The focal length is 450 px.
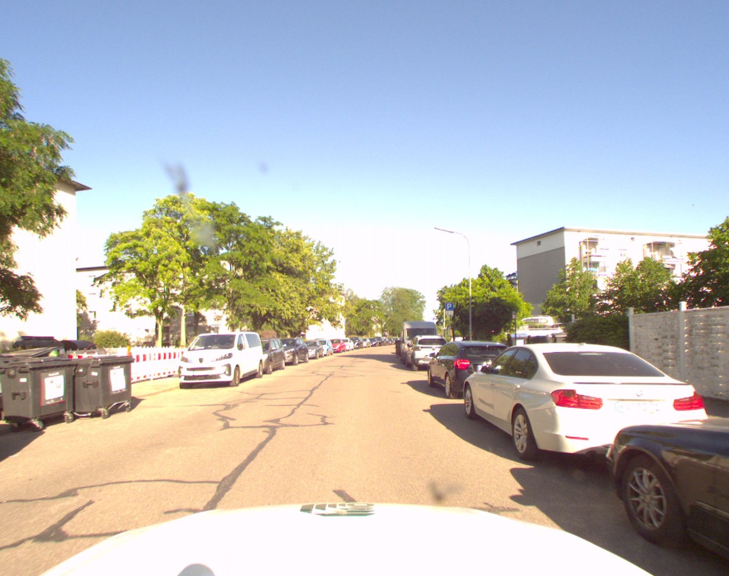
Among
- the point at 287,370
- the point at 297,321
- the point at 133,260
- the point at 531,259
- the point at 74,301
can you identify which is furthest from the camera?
the point at 531,259

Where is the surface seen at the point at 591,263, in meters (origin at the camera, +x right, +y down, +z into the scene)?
(32.48, -3.23, 68.79)

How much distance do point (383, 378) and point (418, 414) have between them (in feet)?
25.8

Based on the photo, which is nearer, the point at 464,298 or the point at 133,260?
the point at 464,298

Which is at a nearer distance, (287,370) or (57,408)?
(57,408)

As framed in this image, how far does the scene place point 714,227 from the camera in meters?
40.1

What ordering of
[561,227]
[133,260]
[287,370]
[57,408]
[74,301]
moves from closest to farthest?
[57,408] → [287,370] → [74,301] → [133,260] → [561,227]

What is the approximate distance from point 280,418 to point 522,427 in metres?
4.56

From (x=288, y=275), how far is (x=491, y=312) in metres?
28.5

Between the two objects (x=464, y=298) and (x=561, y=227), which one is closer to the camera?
(x=464, y=298)

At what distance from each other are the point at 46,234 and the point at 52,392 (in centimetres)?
354

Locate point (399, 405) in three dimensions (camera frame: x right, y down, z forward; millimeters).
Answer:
(744, 2550, 9823)

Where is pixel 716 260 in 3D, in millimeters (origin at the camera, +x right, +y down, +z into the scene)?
(28442, -2015, 39551)

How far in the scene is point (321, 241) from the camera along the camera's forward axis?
70726 mm

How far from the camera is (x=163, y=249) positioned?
42.1 metres

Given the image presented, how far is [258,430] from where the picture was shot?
23.1ft

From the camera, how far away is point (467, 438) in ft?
21.9

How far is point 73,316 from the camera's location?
31981 mm

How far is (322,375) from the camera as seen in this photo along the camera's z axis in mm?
17725

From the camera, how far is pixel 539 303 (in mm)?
62425

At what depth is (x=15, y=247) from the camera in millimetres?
9585

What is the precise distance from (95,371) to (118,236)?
39.9 m

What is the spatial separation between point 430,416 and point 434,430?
4.33ft
